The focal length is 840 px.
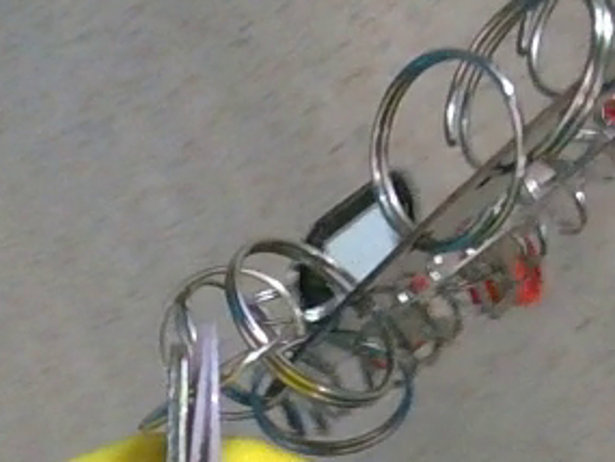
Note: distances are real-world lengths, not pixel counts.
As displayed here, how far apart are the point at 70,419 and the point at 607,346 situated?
261 millimetres

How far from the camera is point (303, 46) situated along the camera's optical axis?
0.319 metres

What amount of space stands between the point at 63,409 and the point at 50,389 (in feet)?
0.040

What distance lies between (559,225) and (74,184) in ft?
0.709

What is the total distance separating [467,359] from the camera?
32.1 centimetres

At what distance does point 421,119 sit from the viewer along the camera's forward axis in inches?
12.03

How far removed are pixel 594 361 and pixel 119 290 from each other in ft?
0.668

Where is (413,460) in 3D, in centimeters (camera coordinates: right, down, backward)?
(3.9, 8.9, -34.2)

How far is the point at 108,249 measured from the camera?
15.21 inches

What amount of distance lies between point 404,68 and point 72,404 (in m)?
0.244

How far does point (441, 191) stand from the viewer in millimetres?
309

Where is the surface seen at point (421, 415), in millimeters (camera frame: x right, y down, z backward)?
(42, 70, -335)

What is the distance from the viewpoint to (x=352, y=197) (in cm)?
31.4

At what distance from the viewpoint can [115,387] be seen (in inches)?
15.98

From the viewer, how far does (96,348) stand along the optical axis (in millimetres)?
406

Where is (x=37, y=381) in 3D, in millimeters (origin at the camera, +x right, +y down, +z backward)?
(-142, 79, -431)

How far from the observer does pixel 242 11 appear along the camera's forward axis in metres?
0.326

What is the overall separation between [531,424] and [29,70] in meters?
0.263
